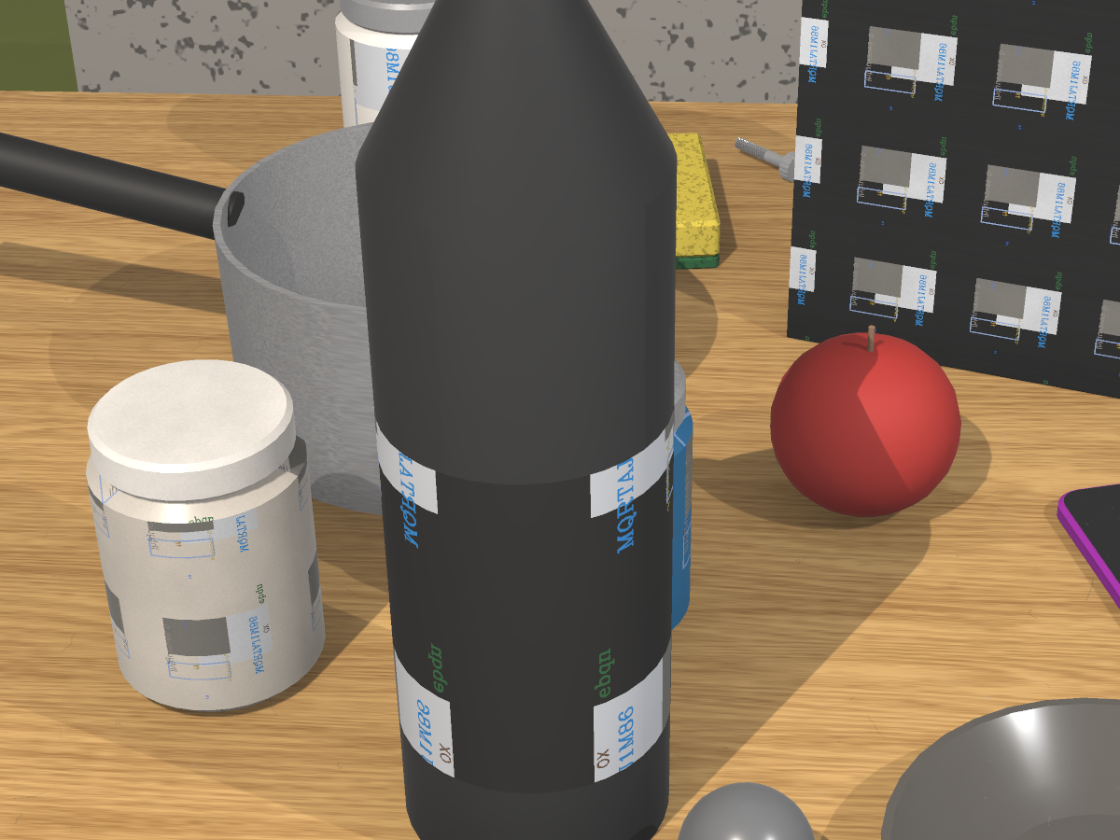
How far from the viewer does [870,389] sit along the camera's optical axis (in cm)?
79.0

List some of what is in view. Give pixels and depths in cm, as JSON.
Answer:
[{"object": "bolt", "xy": [770, 157], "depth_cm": 107.7}]

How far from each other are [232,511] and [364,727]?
95 mm

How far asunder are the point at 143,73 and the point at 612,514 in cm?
88.4

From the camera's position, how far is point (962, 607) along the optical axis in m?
0.781

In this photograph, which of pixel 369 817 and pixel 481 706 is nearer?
pixel 481 706

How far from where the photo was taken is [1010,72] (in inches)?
33.03

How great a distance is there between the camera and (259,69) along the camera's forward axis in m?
1.385

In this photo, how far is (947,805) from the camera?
672 millimetres

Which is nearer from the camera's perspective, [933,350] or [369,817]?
[369,817]

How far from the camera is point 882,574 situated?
0.799 m

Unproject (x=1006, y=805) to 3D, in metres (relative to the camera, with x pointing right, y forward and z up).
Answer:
(0.144, 0.681, -0.124)

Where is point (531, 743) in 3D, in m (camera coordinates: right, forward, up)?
(-0.009, 0.634, -0.097)

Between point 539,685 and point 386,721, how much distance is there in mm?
128

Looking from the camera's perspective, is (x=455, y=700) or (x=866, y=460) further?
(x=866, y=460)

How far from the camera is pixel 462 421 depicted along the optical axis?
22.61 inches

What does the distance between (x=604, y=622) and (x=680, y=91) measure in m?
0.803

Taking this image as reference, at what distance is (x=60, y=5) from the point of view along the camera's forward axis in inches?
119.37
